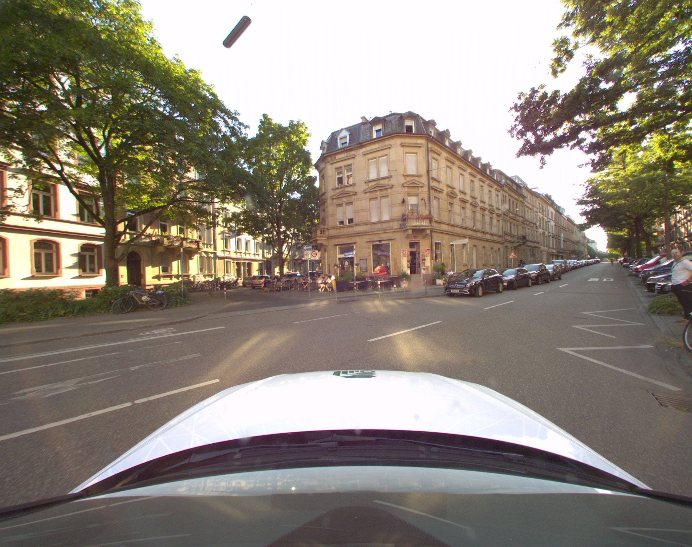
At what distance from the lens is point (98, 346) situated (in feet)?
20.9

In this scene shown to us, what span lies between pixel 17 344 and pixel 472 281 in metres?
16.5

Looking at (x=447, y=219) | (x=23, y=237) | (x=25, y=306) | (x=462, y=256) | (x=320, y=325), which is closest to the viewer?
(x=320, y=325)

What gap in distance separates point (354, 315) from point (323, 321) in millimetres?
1362

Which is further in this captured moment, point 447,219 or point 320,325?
point 447,219

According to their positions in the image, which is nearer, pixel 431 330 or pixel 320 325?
pixel 431 330

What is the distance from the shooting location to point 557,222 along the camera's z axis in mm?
67305

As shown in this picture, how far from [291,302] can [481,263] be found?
24.0 meters

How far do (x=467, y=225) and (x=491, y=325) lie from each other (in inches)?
904

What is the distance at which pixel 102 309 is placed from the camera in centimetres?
1101

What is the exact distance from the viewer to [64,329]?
8.51 m

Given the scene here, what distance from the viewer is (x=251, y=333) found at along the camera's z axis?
275 inches

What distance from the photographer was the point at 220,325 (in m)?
8.58

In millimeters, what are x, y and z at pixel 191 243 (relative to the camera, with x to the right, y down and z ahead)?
(-17268, -3073, 28098)

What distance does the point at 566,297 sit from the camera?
38.8ft

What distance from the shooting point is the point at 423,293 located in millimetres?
16003

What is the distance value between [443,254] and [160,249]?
26414 millimetres

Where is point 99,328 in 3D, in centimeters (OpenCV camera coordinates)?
(-842, 186, 868)

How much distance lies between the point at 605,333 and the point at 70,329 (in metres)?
15.0

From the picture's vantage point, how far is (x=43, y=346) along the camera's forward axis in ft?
22.2

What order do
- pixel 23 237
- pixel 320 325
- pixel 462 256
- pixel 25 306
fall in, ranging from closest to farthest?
pixel 320 325 < pixel 25 306 < pixel 23 237 < pixel 462 256

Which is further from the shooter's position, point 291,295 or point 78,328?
point 291,295

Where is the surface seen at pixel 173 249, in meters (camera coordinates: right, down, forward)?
(-18.35, -2.32, 26.72)
